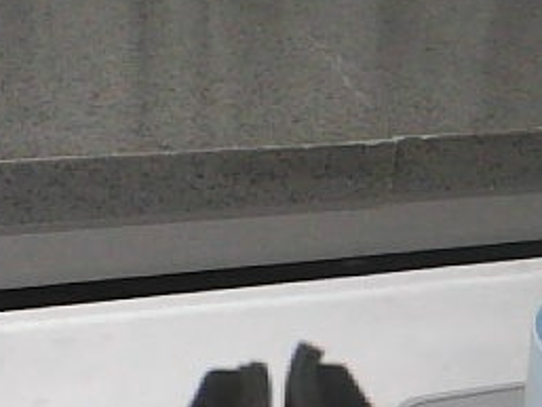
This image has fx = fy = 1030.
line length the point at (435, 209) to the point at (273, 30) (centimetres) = 19.6
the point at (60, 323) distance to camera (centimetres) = 57.4
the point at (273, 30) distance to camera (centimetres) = 74.9
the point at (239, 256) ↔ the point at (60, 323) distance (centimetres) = 11.2
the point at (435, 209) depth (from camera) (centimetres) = 64.1
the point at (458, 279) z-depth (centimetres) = 64.8
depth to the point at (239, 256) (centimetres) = 61.6
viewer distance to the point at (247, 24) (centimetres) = 75.5
